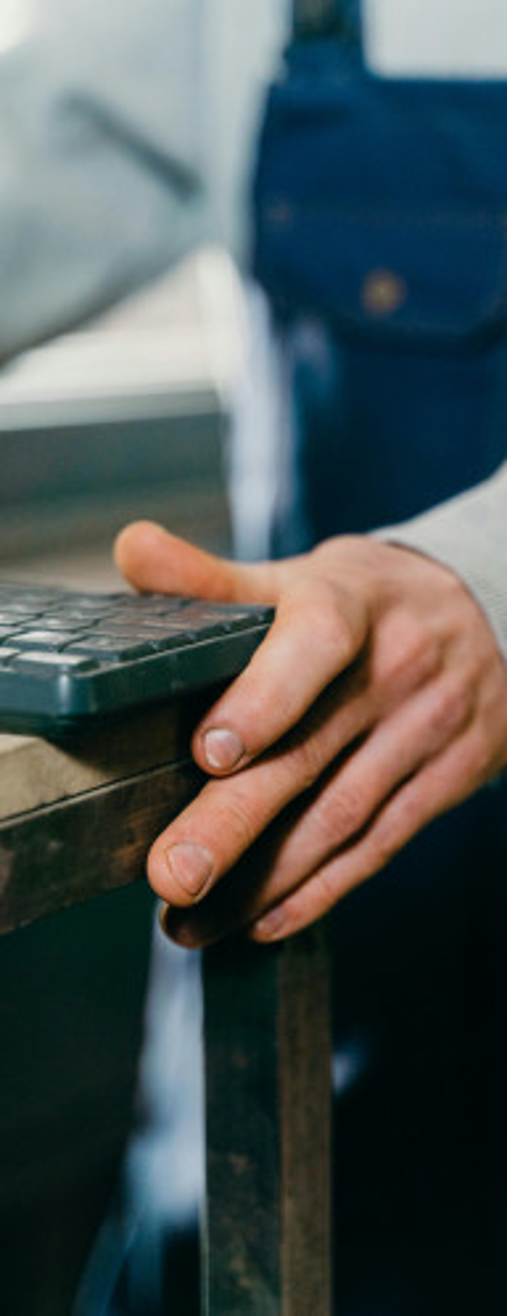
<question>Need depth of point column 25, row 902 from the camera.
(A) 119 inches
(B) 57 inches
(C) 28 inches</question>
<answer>(C)</answer>
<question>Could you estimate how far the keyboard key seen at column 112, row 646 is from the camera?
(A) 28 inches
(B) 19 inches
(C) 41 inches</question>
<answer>(A)</answer>
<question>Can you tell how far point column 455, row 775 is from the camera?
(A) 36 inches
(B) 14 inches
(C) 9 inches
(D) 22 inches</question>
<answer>(A)</answer>
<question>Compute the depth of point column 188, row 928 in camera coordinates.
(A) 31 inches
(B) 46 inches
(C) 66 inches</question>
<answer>(A)</answer>
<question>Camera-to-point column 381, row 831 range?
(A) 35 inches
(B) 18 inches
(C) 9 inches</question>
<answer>(A)</answer>
